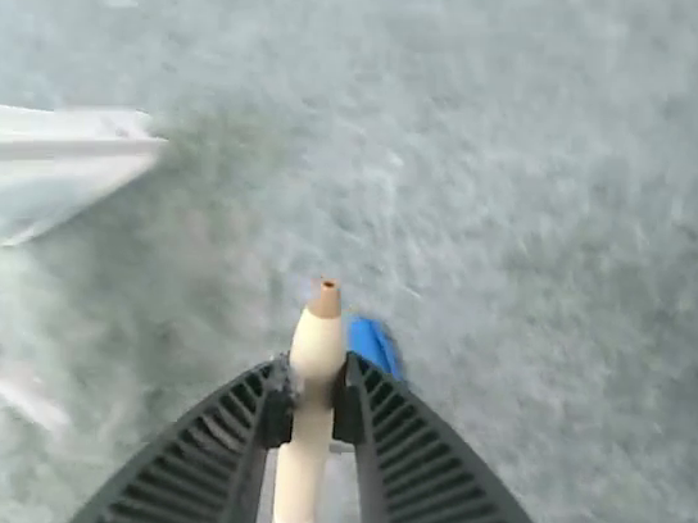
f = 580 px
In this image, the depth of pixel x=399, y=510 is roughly 88 millimetres.
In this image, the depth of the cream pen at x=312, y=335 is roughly 125 millimetres.
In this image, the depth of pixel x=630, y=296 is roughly 239 millimetres.
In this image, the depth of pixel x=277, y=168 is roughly 304 millimetres.
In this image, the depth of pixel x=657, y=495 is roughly 217 millimetres.
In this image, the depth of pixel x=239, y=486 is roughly 93 millimetres.
